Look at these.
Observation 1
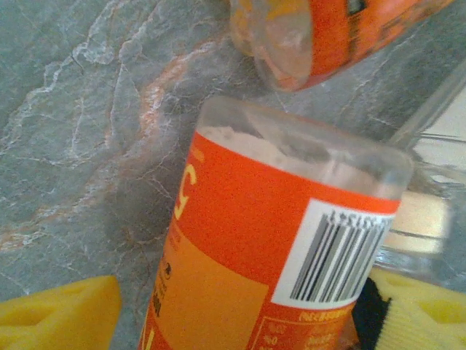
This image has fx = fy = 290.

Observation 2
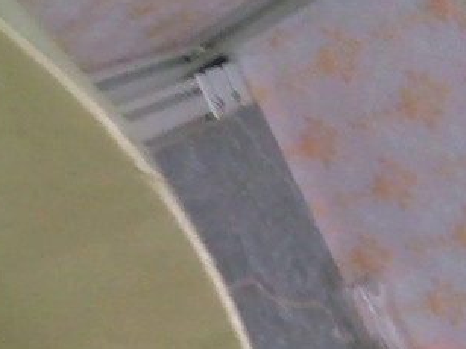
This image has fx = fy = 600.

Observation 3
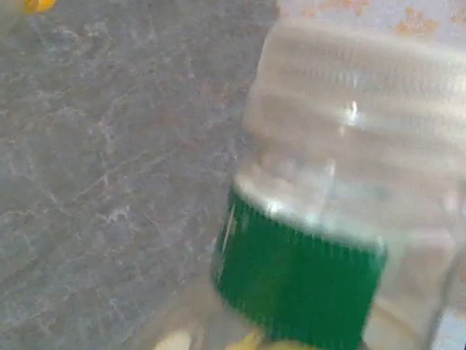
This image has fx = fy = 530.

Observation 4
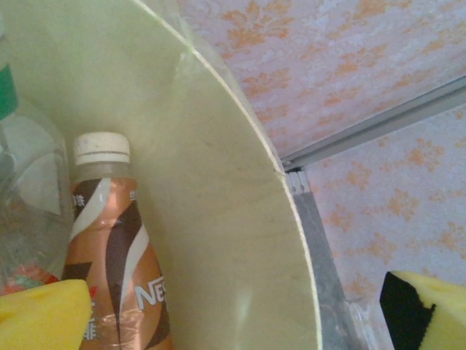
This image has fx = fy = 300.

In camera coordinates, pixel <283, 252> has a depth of 0.149 m.
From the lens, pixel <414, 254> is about 0.531 m away.
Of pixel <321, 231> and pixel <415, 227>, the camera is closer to pixel <415, 227>.
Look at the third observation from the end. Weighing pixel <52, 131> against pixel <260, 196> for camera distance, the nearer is pixel <52, 131>.
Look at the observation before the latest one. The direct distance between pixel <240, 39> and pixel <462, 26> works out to 0.262 m.
